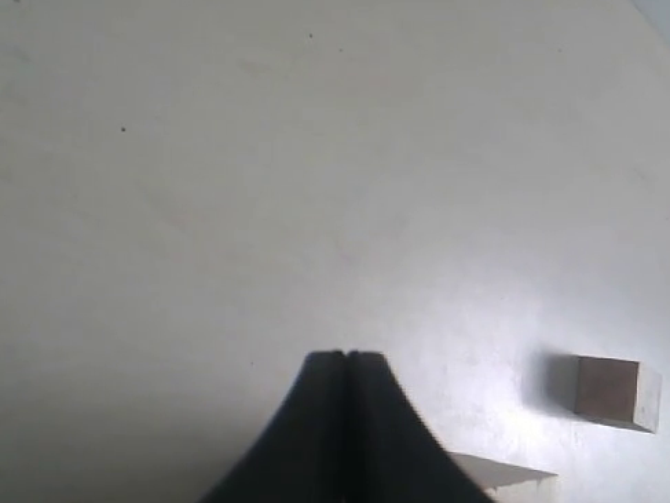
Is the surface at [589, 132] more than 0.2 meters from where the picture was taken? Answer in JSON.
Answer:
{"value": true}
Is the surface at [80, 421] more distant from the camera than 0.094 meters? Answer in JSON.
Answer:
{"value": true}
Let me know the depth of the surface at [80, 476]. Use m. Answer in JSON.
Answer:
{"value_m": 0.212}
